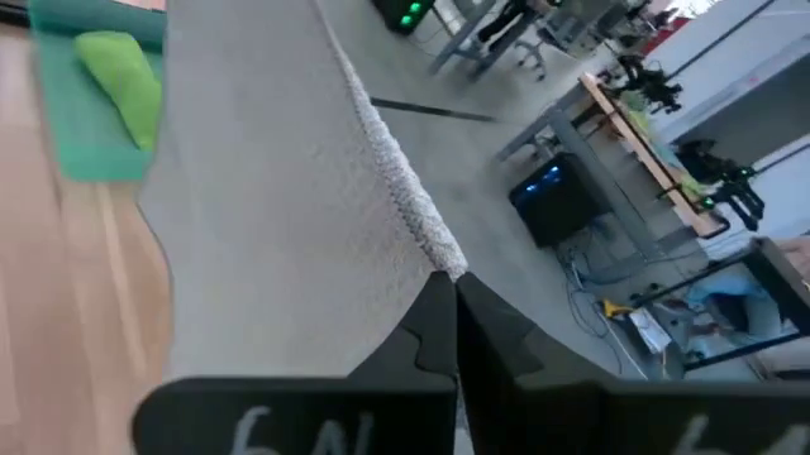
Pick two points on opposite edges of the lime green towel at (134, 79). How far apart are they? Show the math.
True size ≈ 6.3 cm
Edge pixels: (109, 96), (151, 68)
Size in the image = sqrt((151 - 109)^2 + (96 - 68)^2) = 50 px
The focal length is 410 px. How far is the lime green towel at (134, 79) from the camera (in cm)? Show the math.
Depth = focal length * true size / size in the image = 410 * 6.3 / 50 = 51.7 cm
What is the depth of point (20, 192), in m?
0.421
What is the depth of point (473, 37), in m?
3.516
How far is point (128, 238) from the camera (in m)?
0.461
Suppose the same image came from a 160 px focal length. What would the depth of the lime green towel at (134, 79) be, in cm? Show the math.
Depth = focal length * true size / size in the image = 160 * 6.3 / 50 = 20.2 cm
